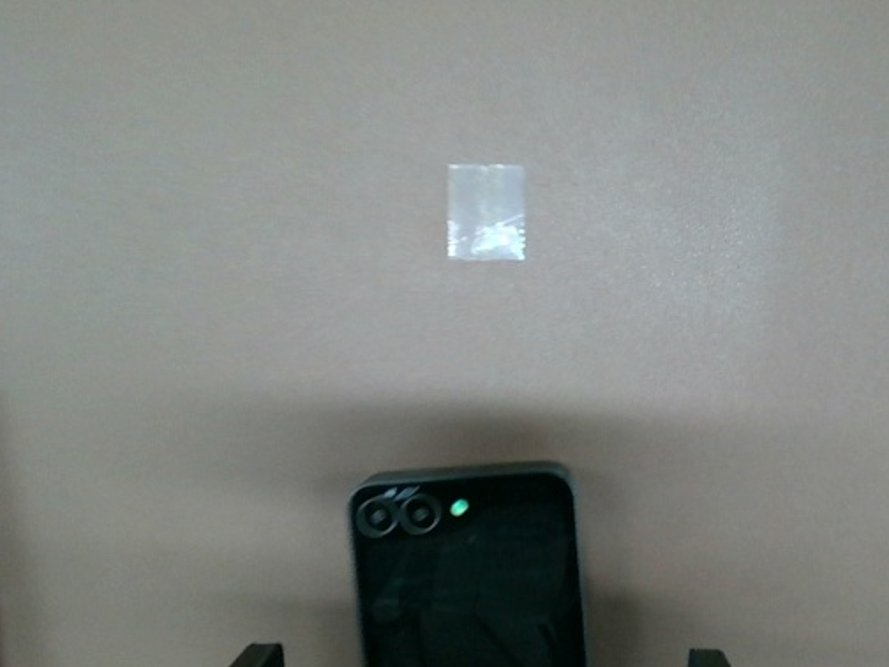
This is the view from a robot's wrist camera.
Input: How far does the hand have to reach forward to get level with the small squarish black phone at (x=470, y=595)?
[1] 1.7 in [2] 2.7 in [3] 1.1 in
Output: [1] 1.7 in
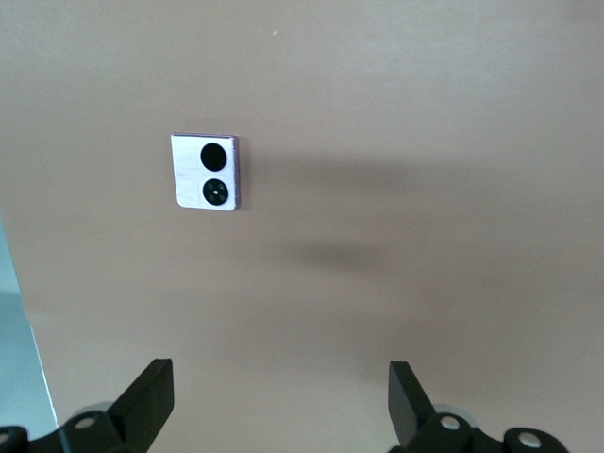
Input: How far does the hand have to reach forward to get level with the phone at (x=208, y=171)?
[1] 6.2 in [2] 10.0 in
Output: [2] 10.0 in
